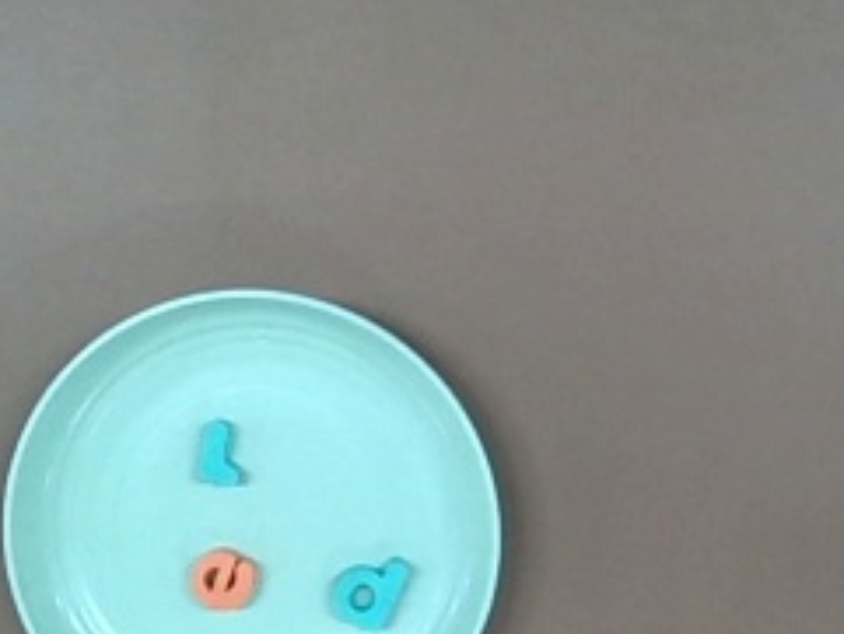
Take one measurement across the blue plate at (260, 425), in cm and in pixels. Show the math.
Physical size ≈ 19.8 cm
Edges: (5, 534), (499, 534)
Apparent size = 499 - 5 = 494 px
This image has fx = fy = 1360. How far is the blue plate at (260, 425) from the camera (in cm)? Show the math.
Depth = focal length · physical size / apparent size = 1360 · 19.8 / 494 = 54.5 cm
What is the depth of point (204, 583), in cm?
56.2
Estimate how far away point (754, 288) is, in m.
0.548
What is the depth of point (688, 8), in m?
0.534
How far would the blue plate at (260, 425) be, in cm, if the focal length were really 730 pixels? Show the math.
Depth = focal length · physical size / apparent size = 730 · 19.8 / 494 = 29.3 cm
